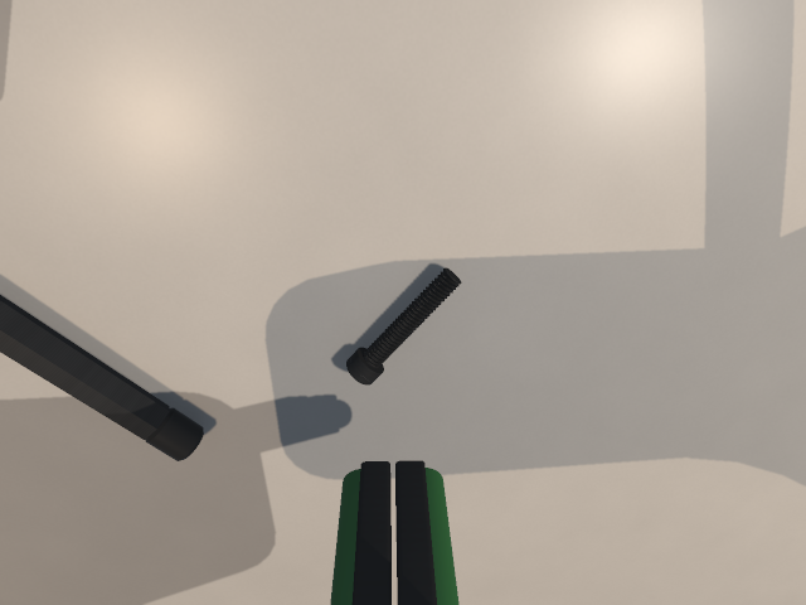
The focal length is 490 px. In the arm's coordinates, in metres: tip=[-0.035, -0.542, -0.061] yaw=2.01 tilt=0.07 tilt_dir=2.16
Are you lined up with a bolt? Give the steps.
Bolt: at (399, 329)
Where the gripper would land: (385, 397)
Offset right in the image ≈ 0.005 m
Offset up in the image ≈ 0.027 m
Image right, in the arm's axes = (cos(yaw), sin(yaw)) = (cos(2.01), sin(2.01)) = (-0.425, 0.905)
Image up, in the arm's axes = (-sin(yaw), cos(yaw)) = (-0.905, -0.425)
Move = offset right · image right + offset up · image up = 0.005 · (-0.425, 0.905) + 0.027 · (-0.905, -0.425) = (-0.027, -0.007) m
Target = tip + move = (-0.035, -0.542) + (-0.027, -0.007) = (-0.062, -0.549) m
Distance to move = √((-0.027)² + (-0.007)²) = 0.028 m
Lined up (within 0.02 m)? 0.028 ≥ 0.02, so no
